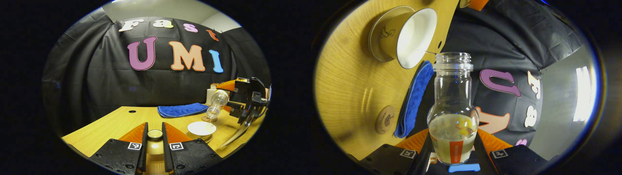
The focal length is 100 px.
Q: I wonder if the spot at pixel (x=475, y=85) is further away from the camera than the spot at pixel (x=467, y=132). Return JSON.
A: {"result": true}
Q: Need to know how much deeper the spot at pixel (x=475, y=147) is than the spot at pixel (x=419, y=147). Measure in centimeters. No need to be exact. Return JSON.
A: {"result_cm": 3}
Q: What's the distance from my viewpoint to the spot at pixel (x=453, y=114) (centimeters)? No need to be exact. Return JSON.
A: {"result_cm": 9}
